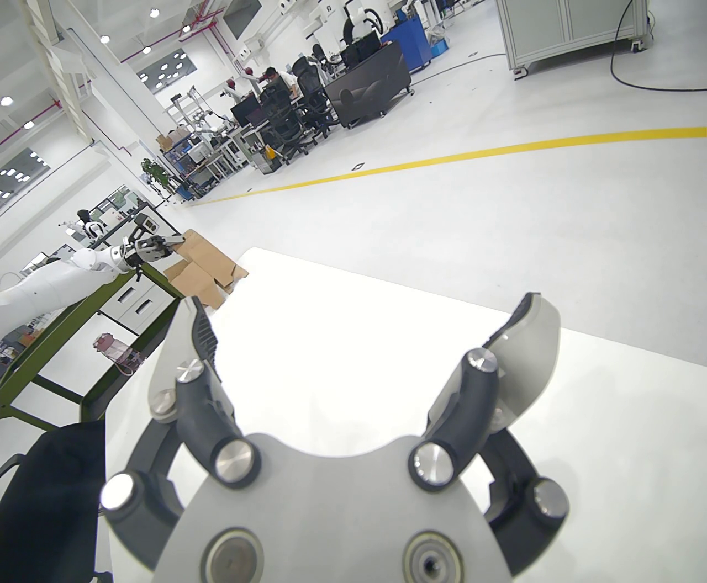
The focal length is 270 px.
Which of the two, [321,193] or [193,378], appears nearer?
[193,378]

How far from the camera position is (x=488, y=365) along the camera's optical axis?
0.235 ft

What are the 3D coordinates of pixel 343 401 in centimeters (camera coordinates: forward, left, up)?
(32.4, 0.8, -15.7)

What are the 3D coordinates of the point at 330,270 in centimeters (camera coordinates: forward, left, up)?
(53.1, 4.0, 1.1)

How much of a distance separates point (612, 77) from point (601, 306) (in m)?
1.917

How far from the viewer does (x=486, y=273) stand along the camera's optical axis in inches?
42.72

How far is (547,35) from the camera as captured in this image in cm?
181.1

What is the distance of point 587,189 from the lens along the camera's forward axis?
1099 millimetres

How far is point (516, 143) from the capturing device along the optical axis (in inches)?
62.96

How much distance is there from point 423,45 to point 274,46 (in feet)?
12.132

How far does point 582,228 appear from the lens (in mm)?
992

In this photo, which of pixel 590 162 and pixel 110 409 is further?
pixel 590 162

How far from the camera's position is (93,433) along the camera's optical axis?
62.1 centimetres

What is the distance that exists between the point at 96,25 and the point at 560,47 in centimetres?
684.1

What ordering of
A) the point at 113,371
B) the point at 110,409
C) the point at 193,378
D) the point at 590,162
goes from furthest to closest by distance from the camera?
the point at 590,162 > the point at 113,371 > the point at 110,409 > the point at 193,378

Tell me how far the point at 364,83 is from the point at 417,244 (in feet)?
8.723

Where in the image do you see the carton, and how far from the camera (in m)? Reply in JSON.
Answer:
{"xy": [205, 264], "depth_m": 0.687}

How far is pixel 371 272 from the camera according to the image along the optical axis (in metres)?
1.470
